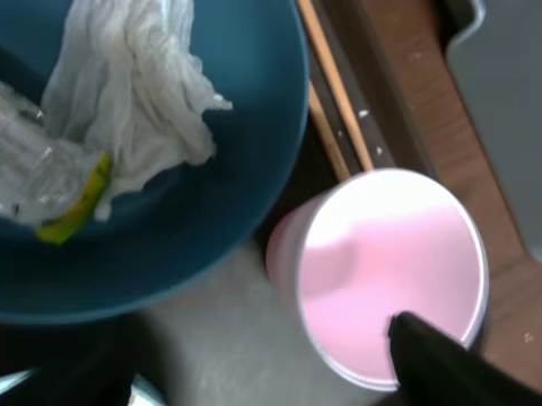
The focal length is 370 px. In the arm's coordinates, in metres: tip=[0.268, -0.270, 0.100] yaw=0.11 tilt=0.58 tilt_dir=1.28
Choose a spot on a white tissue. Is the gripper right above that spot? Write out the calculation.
White tissue: at (129, 96)
Where the gripper would land: (210, 280)
Gap right in the image ≈ -0.042 m
Gap up in the image ≈ 0.089 m
Image right, in the arm's axes = (cos(yaw), sin(yaw)) = (cos(0.11), sin(0.11)) = (0.994, 0.110)
Image up, in the arm's axes = (-sin(yaw), cos(yaw)) = (-0.110, 0.994)
Move = gap right · image right + gap up · image up = -0.042 · (0.994, 0.110) + 0.089 · (-0.110, 0.994) = (-0.052, 0.084) m
Target = tip + move = (0.268, -0.270) + (-0.052, 0.084) = (0.216, -0.186) m
Length of the move = √((-0.052)² + 0.084²) = 0.099 m
Lined up (within 0.02 m)? 0.099 ≥ 0.02, so no
